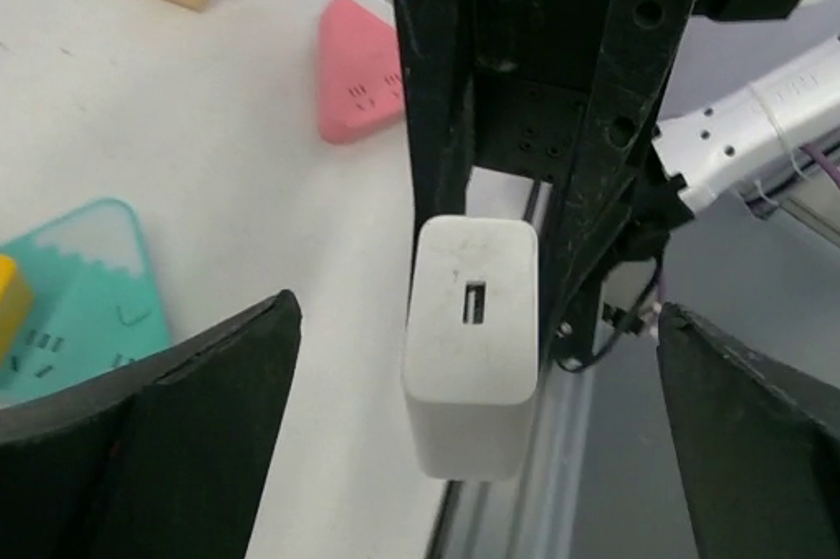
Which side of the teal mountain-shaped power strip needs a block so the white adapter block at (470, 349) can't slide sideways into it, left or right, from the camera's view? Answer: Right.
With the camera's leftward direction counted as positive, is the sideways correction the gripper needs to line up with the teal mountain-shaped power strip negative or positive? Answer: Positive.
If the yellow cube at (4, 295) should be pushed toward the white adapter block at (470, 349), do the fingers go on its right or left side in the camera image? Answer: Left.
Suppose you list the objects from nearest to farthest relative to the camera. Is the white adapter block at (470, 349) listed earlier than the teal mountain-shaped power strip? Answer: Yes.
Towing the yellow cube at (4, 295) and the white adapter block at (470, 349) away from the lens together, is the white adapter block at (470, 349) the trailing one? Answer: Yes.
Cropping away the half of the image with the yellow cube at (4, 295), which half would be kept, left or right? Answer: Right.
